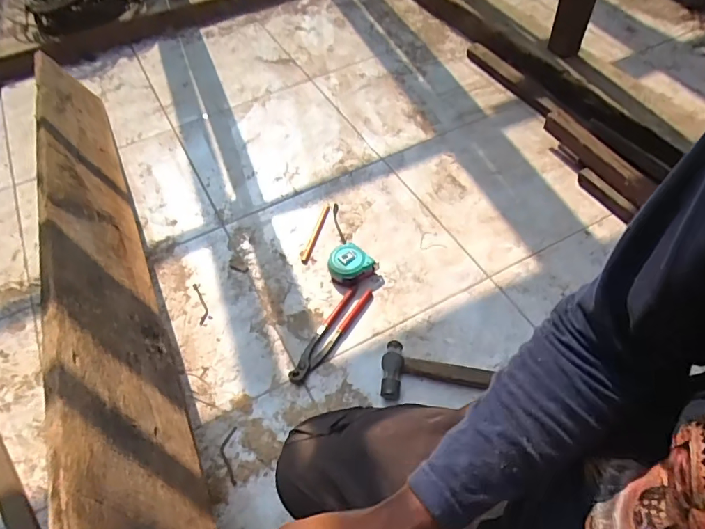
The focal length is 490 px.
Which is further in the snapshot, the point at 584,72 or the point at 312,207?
the point at 584,72

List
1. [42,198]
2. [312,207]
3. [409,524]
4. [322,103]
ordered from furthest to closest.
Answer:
[322,103] > [312,207] > [42,198] > [409,524]

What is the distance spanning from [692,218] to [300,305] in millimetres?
718

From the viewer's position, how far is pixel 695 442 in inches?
10.37

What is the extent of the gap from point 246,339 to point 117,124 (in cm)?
80.7

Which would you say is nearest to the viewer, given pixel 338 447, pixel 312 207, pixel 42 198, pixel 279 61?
pixel 338 447

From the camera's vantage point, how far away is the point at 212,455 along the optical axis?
0.765 meters

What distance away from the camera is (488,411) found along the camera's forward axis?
1.163 feet

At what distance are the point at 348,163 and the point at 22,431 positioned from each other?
83.2 centimetres

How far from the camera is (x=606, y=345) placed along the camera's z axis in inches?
13.32

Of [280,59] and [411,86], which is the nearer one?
[411,86]

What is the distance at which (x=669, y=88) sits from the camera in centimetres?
126.8

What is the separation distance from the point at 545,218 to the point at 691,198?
2.470ft

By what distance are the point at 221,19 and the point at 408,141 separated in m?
1.011

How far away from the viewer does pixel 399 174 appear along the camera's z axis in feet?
3.704

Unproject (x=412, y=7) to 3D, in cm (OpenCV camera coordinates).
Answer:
(20.9, -89.3, 169.4)

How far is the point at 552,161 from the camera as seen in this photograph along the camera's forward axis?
3.697 ft

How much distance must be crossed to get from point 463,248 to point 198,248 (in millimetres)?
548

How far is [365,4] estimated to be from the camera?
179.6 cm

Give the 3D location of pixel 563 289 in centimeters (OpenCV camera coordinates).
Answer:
(40.0, 4.8, 92.6)

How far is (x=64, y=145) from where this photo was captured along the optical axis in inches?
37.34

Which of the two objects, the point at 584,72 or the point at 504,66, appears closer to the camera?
the point at 584,72

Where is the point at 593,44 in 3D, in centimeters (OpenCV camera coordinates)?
(68.9, -63.0, 139.4)
